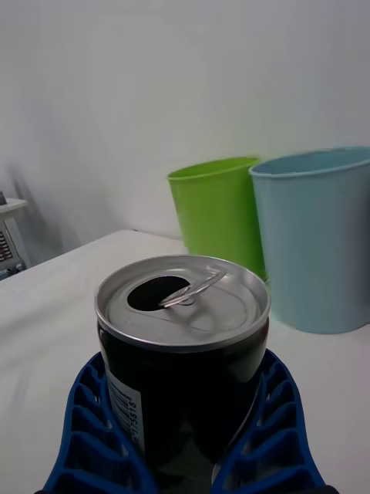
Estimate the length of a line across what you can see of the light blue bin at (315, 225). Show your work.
Actual size ≈ 26.4 cm
Edges: (309, 153), (309, 332)
Apparent size = 332 − 153 = 179 px
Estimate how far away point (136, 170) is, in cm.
88.5
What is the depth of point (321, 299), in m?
0.391
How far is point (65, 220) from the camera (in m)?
1.536
